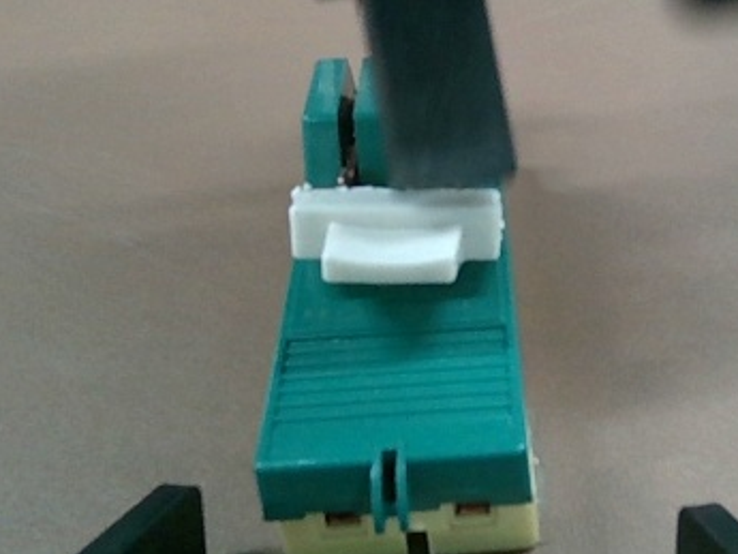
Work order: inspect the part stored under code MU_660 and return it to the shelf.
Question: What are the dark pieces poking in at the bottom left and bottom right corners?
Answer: Probably the gripper's fingers

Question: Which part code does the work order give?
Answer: The work order gives the part code MU_660.

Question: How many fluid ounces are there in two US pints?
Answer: Two US pints make 32 US fluid ounces.

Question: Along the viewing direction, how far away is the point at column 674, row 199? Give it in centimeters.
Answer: 21.1 centimeters

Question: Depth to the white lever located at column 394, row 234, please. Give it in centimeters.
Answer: 14.6 centimeters

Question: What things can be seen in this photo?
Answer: A green device with a white crosspiece and a cream base sits on a brownish-grey surface, with dark gripper parts around it.

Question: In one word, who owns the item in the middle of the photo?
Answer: Unknown

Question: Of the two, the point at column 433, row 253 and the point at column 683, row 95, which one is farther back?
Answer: the point at column 683, row 95

